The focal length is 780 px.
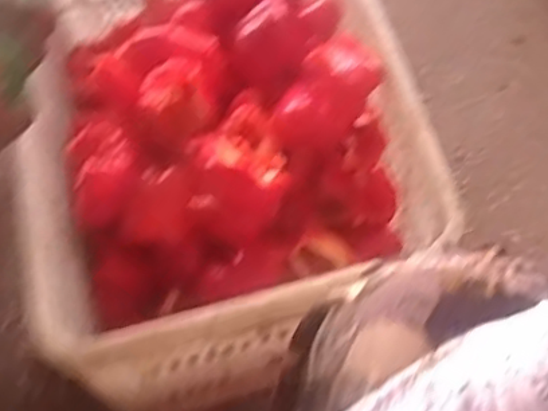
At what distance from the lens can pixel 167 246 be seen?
0.81m

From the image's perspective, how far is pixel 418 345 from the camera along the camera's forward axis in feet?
1.19

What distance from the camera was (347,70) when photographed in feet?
2.47

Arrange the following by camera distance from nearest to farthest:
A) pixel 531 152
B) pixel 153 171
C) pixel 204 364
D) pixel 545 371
pixel 545 371, pixel 204 364, pixel 153 171, pixel 531 152

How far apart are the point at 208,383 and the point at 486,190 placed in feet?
1.49

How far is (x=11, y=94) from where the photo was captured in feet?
1.94

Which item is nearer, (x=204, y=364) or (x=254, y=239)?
(x=204, y=364)

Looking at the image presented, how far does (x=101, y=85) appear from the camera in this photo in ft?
2.71

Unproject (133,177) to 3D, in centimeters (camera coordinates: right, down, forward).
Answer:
(-13.4, -2.7, 77.5)

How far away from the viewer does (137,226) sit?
801 mm

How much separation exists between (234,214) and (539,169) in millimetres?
438

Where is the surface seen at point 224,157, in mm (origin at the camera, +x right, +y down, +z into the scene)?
(-44, -45, 728)

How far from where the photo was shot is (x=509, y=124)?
1.03 metres

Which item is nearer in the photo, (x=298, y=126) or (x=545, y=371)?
(x=545, y=371)

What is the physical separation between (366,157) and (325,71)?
0.10 metres

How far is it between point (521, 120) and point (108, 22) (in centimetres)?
55.5

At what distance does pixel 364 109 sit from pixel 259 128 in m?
0.11

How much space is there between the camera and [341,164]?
2.638ft

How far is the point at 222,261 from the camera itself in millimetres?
821

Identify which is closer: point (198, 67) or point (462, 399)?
point (462, 399)

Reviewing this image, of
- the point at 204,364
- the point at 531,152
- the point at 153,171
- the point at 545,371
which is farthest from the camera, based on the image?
the point at 531,152

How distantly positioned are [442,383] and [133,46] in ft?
1.96

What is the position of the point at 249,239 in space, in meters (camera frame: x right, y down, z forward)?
(-0.024, 0.035, 0.817)
